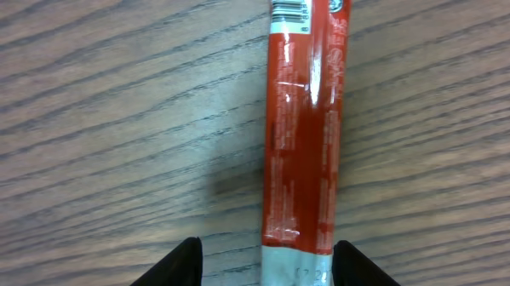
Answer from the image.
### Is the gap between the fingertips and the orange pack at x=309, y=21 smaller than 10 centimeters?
yes

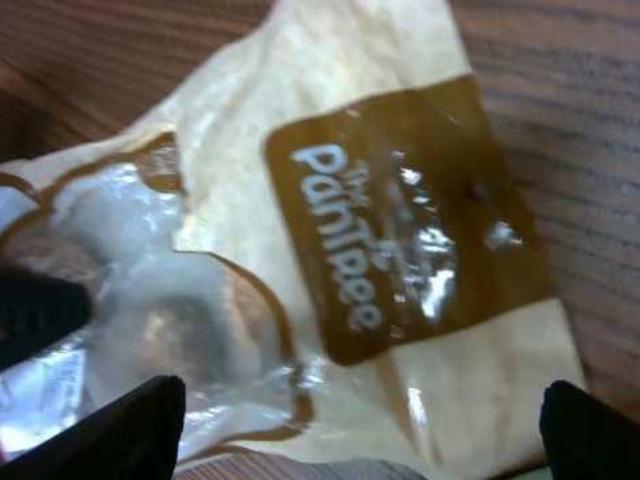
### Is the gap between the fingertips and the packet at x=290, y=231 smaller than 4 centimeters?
no

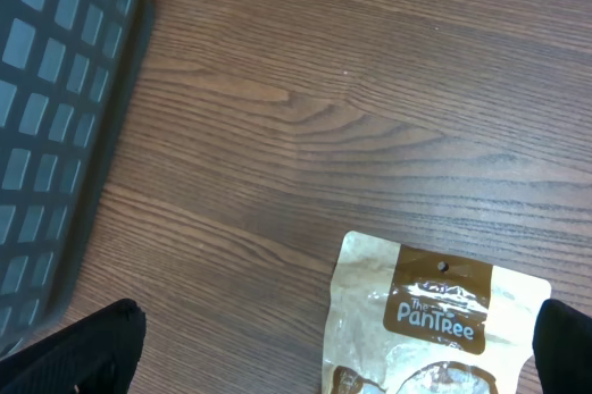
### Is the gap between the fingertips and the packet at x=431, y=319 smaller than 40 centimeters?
yes

